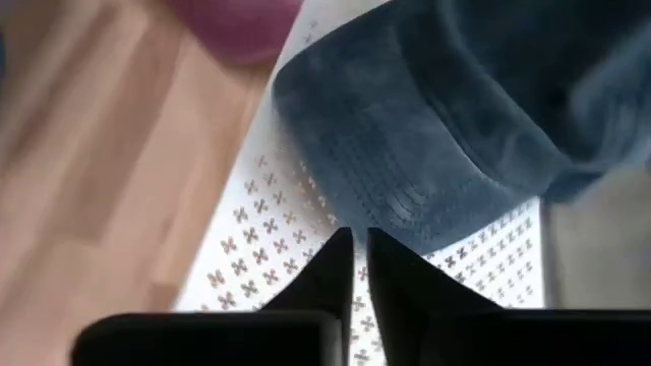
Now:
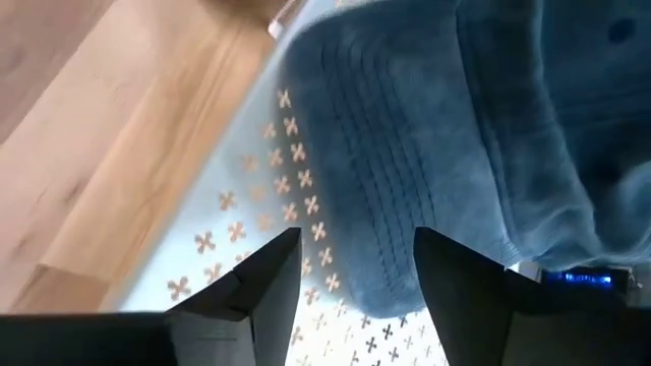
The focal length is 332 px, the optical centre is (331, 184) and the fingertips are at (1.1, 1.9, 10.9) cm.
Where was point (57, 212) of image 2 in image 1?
[158, 245]
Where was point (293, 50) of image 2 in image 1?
[276, 80]
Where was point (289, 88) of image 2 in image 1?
[277, 106]
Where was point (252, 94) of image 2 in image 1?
[258, 119]
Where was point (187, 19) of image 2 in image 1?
[221, 92]
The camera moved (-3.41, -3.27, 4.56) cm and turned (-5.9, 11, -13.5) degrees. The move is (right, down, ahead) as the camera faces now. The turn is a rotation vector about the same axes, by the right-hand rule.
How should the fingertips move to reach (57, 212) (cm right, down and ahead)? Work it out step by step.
In image 1: (158, 245)
Lens distortion: small
Without the rotation = (158, 245) rotated by (5.9, -11, 13.5) degrees = (62, 161)
Disparity in y = 161 - 212 = -51 px
Pixels from centre = 161 - 184 = -23 px
Depth = (focal length * move down - pixels from centre * move ahead) / disparity = (332 * (-3.27) - (-23) * 4.56) / (-51) = (-1085.64 - (-104.88)) / (-51) = -980.76 / (-51) = 19.2 cm
Right of the camera ~ -16.1 cm
Down from the camera ~ 1.7 cm
Offset = (right, down, depth) - fingertips = (-16.1, 1.7, 19.2) - (1.1, 1.9, 10.9) = (-17.2, -0.2, 8.3) cm
Is that point where the fingertips would close? no
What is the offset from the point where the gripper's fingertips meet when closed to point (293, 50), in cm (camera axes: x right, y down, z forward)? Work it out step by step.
In image 1: (276, 80)
Lens distortion: small
Without the rotation = (276, 80) rotated by (5.9, -11, 13.5) degrees = (237, 17)
Disparity in x = 237 - 293 = -56 px
Pixels from centre = 237 - 331 = -94 px
Depth = (focal length * move right - pixels from centre * move ahead) / disparity = (332 * (-3.41) - (-94) * 4.56) / (-56) = (-1132.12 - (-428.64)) / (-56) = -703.48 / (-56) = 12.6 cm
Right of the camera = (x - centre x) * depth / focal length = (293 - 331) * 12.6 / 332 = -1.4 cm
Down from the camera = (y - centre y) * depth / focal length = (50 - 184) * 12.6 / 332 = -5.1 cm
Offset = (right, down, depth) - fingertips = (-1.4, -5.1, 12.6) - (1.1, 1.9, 10.9) = (-2.5, -7.0, 1.7) cm
Is that point where the fingertips would close? no
